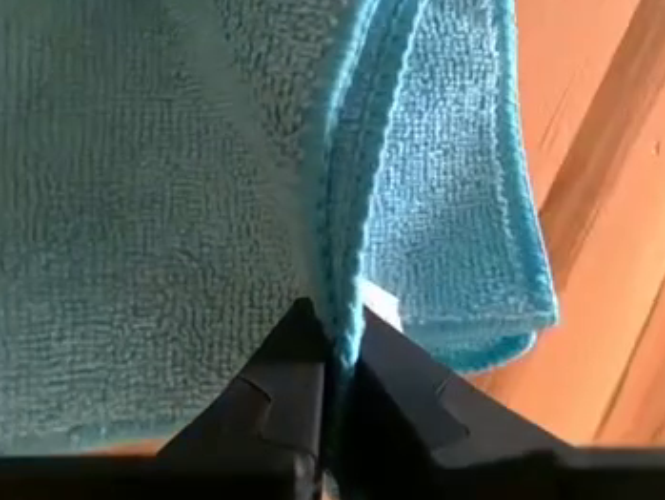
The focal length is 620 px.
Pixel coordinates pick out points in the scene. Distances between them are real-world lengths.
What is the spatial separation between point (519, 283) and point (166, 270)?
8.5 cm

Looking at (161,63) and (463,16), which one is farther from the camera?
(463,16)

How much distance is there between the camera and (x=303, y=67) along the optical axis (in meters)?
0.129

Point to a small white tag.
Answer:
[380,310]

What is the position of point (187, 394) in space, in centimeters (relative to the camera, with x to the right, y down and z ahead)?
(-3.1, 3.0, 13.0)

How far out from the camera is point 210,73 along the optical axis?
12.8 centimetres

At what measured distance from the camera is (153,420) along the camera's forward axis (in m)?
0.128

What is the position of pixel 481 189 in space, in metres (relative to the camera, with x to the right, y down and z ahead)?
(0.035, -0.015, 0.152)

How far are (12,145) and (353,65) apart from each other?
0.236ft

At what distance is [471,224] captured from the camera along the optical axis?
0.497 feet

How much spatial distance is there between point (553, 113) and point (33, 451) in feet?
0.481

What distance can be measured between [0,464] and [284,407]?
0.117ft

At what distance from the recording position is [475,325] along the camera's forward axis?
0.153m

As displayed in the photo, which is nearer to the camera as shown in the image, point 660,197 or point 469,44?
point 469,44

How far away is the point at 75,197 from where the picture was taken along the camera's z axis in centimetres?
12.2

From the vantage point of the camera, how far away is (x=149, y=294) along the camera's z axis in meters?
0.128

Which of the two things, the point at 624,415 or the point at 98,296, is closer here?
the point at 98,296

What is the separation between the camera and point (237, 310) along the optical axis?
132mm
